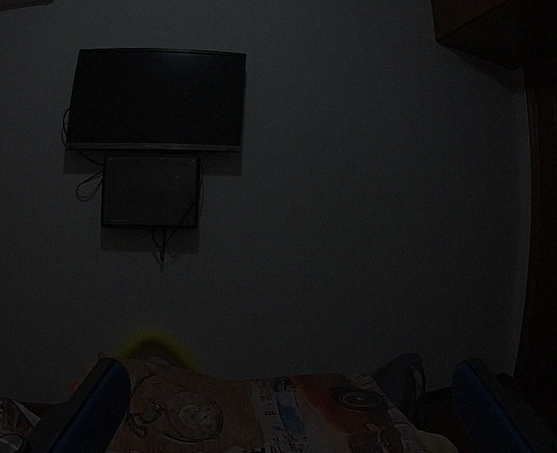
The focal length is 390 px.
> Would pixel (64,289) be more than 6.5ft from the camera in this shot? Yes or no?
no
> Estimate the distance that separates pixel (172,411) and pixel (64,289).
about 3ft
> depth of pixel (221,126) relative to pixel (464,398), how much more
about 5ft
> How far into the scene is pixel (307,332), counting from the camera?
about 6ft
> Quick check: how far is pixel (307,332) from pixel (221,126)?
about 3ft
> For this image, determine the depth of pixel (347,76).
about 6ft
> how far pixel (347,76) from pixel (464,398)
about 6ft
